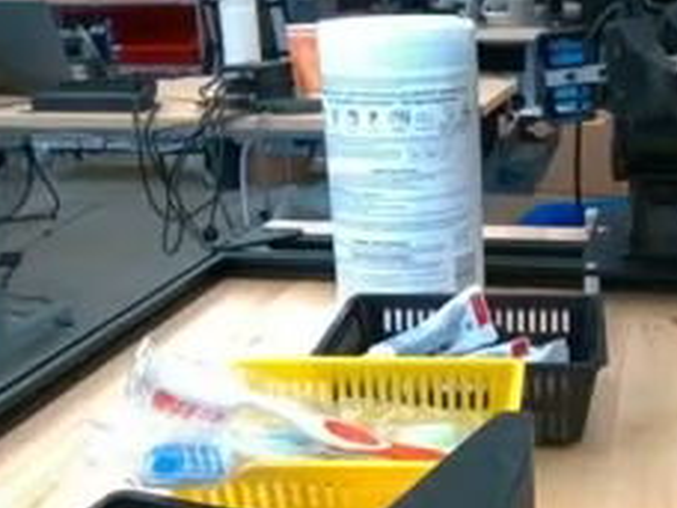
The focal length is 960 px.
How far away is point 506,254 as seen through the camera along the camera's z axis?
2.655ft

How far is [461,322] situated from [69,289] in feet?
10.500

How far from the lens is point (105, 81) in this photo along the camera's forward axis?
95.89 inches

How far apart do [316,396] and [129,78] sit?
2.065 metres

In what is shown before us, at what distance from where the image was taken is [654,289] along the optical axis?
713mm

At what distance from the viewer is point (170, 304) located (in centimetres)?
75.1

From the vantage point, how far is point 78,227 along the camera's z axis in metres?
4.369

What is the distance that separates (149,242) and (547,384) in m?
3.715

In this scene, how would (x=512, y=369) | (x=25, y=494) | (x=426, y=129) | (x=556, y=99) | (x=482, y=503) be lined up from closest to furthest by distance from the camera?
(x=482, y=503), (x=512, y=369), (x=25, y=494), (x=556, y=99), (x=426, y=129)

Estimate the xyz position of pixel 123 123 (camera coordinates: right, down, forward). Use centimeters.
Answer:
(-43.5, -27.2, 217.6)

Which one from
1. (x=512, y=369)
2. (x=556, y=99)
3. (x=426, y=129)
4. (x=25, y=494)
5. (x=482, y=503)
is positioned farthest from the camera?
(x=426, y=129)

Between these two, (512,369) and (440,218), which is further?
(440,218)

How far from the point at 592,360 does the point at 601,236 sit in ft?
0.999

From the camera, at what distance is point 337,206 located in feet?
2.217

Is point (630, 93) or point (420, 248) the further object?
point (420, 248)

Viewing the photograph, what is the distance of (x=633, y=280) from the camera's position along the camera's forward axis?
715mm

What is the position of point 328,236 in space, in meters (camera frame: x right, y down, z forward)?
(-0.005, -0.015, 0.859)

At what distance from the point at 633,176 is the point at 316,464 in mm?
429

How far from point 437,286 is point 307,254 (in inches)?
7.36

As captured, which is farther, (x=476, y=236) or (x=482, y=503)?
(x=476, y=236)

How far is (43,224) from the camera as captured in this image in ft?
14.413

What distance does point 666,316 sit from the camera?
2.165 ft

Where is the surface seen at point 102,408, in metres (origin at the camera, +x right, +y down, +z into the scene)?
(-0.133, 0.091, 0.596)
